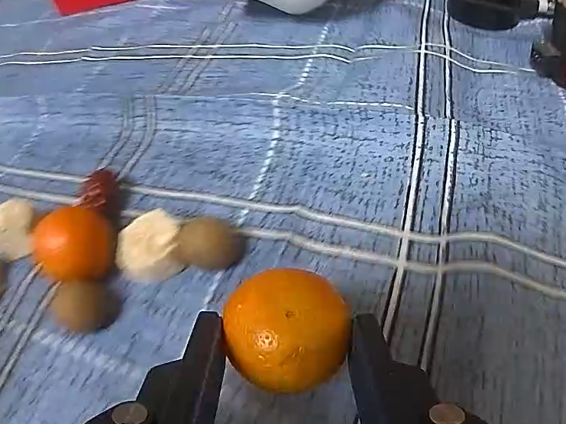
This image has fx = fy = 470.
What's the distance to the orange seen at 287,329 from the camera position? approximately 107 mm
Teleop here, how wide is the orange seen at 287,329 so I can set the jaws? approximately 31 mm
